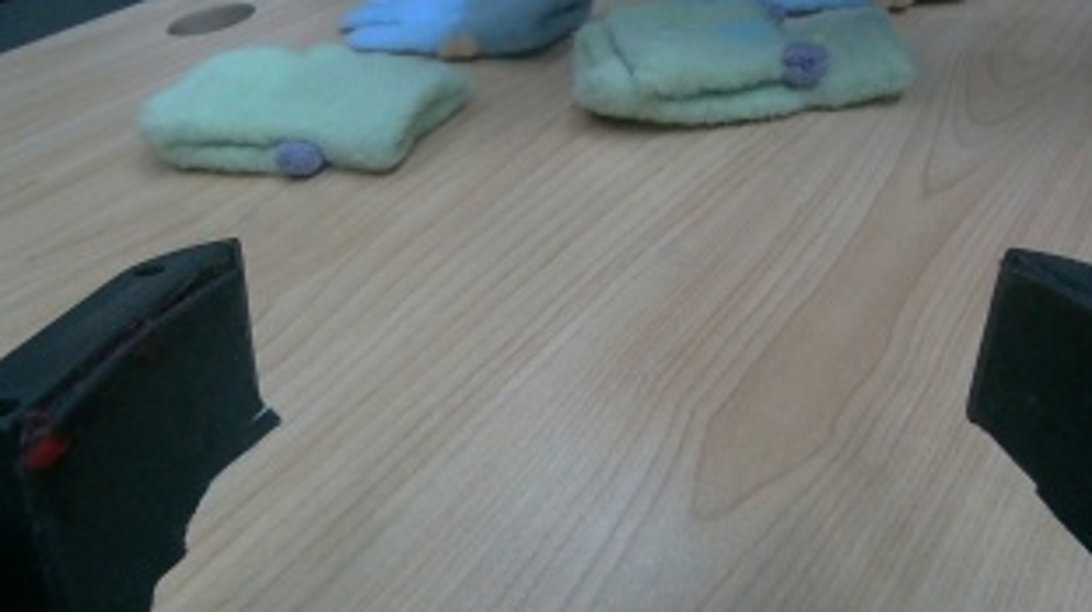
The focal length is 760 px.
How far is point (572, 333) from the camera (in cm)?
18.9
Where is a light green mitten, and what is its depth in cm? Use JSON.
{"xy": [278, 110], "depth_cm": 27.7}
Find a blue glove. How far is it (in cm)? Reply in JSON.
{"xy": [453, 15], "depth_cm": 35.5}
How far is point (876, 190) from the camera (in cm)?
22.3
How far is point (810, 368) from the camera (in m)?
0.171
